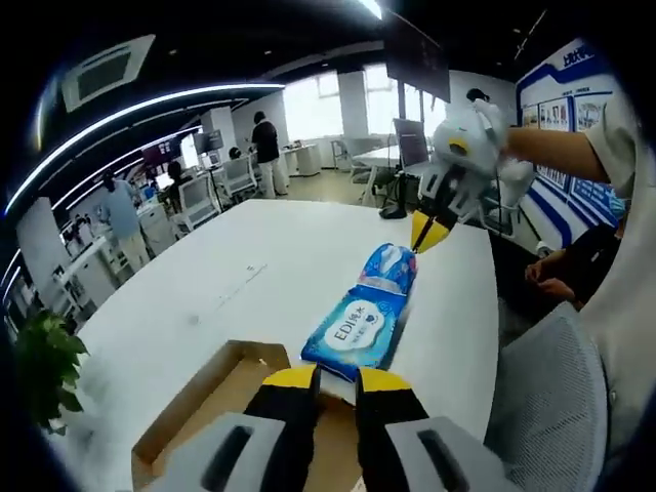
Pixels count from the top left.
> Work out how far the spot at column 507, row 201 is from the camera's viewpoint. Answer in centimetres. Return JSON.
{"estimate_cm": 113.8}
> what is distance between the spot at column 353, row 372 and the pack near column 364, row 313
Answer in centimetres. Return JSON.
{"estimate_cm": 10.9}
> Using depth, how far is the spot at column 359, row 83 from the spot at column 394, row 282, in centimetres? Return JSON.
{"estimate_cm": 465.8}
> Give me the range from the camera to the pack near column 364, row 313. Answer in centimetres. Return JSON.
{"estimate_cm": 35.0}
